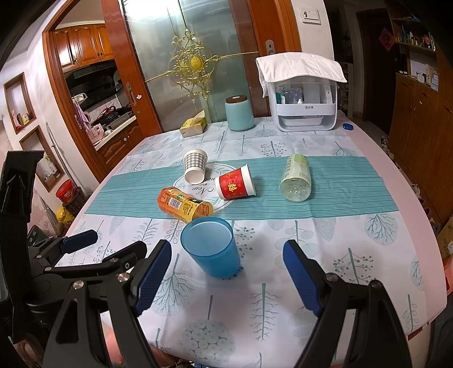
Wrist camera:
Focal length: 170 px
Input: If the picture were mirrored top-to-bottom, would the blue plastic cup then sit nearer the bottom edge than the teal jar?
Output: no
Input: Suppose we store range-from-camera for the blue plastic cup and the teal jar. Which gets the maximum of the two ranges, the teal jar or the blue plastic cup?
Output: the teal jar
